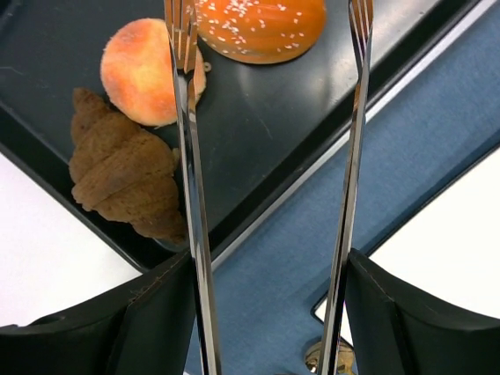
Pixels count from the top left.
### Determine which of the brown croissant at (121, 166) and the paler round bun at (136, 72) is closer to the gripper's fingertips and name it.
(a) the brown croissant
(b) the paler round bun
a

### is the black tray at (268, 119) farther than 30 centimetres from the gripper fingertips, measured straight-line?
(a) No
(b) Yes
a

